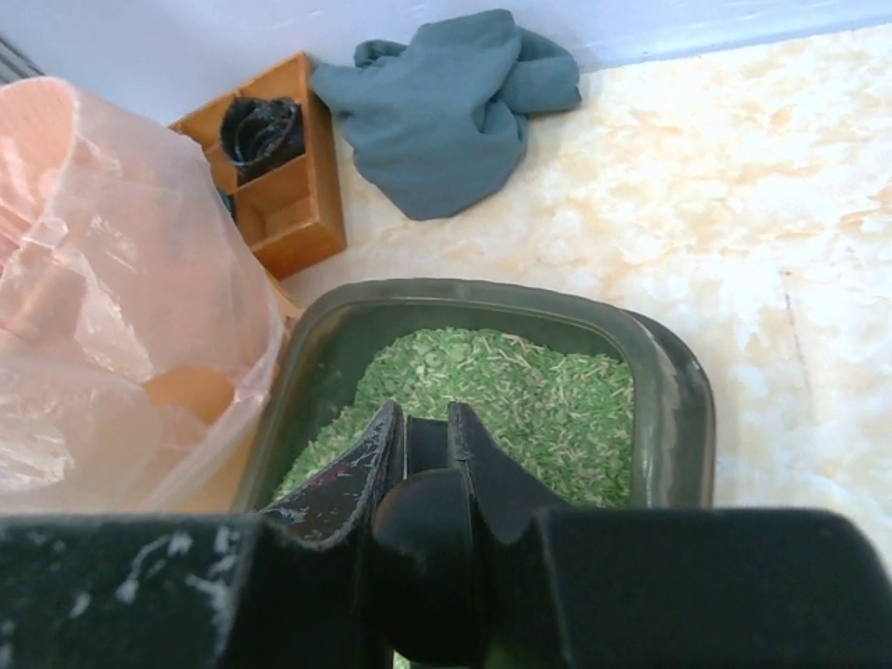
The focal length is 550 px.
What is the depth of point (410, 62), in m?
0.464
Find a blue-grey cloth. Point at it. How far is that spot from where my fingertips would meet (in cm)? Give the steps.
Where the fingertips would meet: pixel (432, 413), depth ≈ 14.9 cm
Blue-grey cloth: pixel (435, 108), depth ≈ 42.7 cm
Forward = object depth − fingertip depth = 42.7 − 14.9 = 27.8 cm
Right of the fingertips ≈ -0.4 cm
Down from the fingertips ≈ -20.1 cm
Straight-line distance = √(forward² + right² + down²) = √(27.8² + (-0.4)² + (-20.1)²) = 34.3 cm
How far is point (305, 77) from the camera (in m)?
0.579
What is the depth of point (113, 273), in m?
0.229
